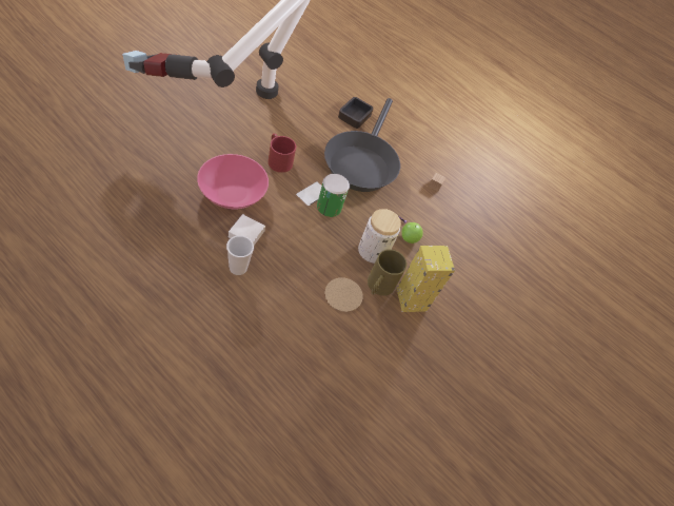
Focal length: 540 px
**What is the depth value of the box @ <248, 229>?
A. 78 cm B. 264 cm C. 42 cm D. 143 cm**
D

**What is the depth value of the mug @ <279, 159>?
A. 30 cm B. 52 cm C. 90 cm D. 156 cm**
D

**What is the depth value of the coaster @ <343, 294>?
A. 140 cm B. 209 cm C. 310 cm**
A

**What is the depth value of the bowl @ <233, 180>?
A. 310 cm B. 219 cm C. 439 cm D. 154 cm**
D

